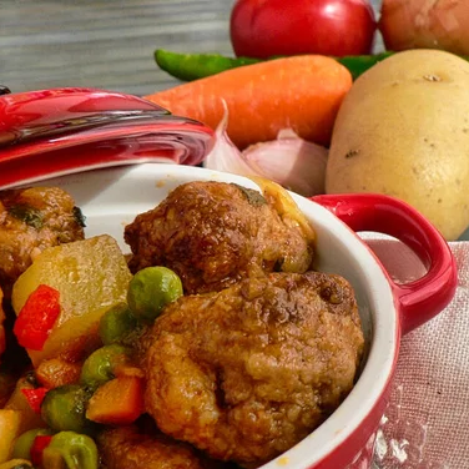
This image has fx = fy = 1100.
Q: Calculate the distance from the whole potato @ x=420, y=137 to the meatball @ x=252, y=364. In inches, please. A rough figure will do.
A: 6 inches
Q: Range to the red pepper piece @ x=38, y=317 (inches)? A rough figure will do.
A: 9 inches
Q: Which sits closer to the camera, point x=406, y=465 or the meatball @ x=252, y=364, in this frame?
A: The meatball @ x=252, y=364
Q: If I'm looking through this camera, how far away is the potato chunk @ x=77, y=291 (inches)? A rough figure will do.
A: 9 inches
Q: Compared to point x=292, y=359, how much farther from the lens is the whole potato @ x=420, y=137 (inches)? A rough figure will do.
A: 5 inches
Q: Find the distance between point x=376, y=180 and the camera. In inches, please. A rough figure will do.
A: 13 inches
